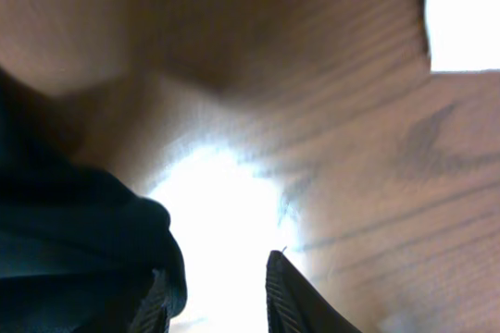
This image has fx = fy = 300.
[INFO] side offset the black fabric near (x=47, y=240): left by 0.088 metres
[INFO] the black fabric near (x=47, y=240) depth from viewpoint: 0.151 metres
